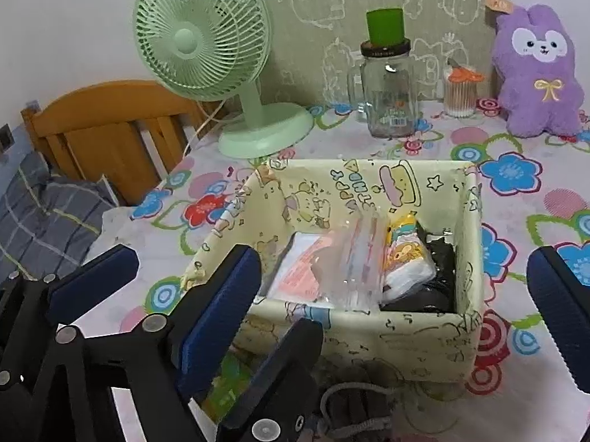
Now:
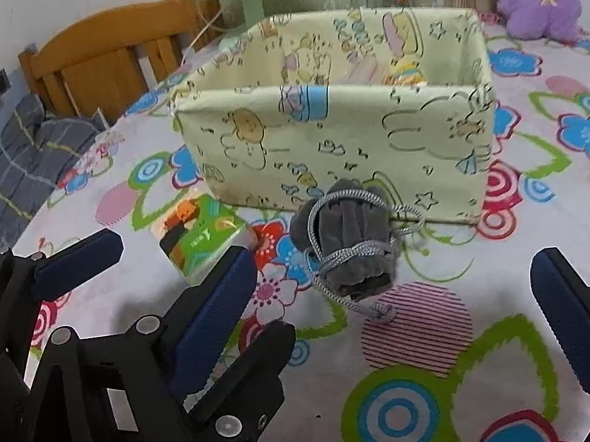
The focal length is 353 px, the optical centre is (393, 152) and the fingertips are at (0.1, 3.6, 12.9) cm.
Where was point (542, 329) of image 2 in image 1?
out of view
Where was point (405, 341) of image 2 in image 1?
out of view
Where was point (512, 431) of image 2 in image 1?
out of view
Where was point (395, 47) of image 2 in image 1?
[393, 198]
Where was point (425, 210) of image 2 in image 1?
[420, 377]
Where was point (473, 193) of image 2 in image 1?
[462, 370]
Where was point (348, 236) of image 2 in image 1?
[355, 415]
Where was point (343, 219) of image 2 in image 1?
[350, 403]
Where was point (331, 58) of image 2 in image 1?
[330, 204]
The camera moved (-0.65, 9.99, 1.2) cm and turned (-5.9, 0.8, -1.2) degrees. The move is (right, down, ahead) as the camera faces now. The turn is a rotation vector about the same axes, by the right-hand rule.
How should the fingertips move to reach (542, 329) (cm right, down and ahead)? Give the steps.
Same point in image 1: out of view, so can't triangulate
Estimated depth ≈ 15.7 cm
Right of the camera ≈ 7.9 cm
Down from the camera ≈ 9.4 cm
From the fingertips = (right, down, depth) − fingertips = (7.9, 9.4, 15.7) − (0.1, 3.6, 12.9) = (7.8, 5.8, 2.8) cm
Would the fingertips close on that exact spot? no
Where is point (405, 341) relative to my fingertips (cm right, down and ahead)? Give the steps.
Same point in image 1: out of view, so can't triangulate
Estimated depth ≈ 16.2 cm
Right of the camera ≈ 0.6 cm
Down from the camera ≈ 9.7 cm
From the fingertips = (right, down, depth) − fingertips = (0.6, 9.7, 16.2) − (0.1, 3.6, 12.9) = (0.5, 6.1, 3.3) cm
Would the fingertips close on that exact spot? no
